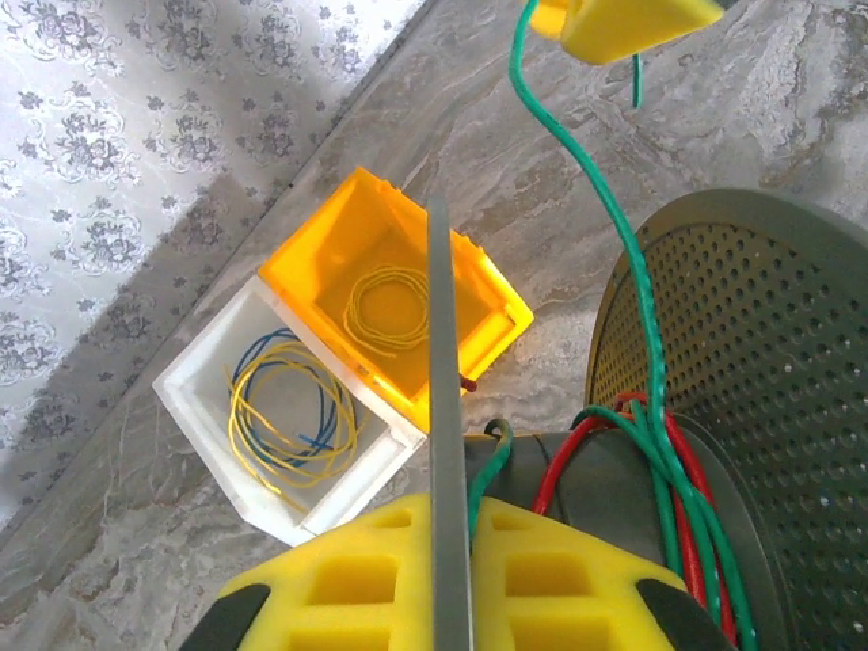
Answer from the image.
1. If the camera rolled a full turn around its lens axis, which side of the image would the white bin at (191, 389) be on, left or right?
Left.
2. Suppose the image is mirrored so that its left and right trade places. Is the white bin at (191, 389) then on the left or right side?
Right.
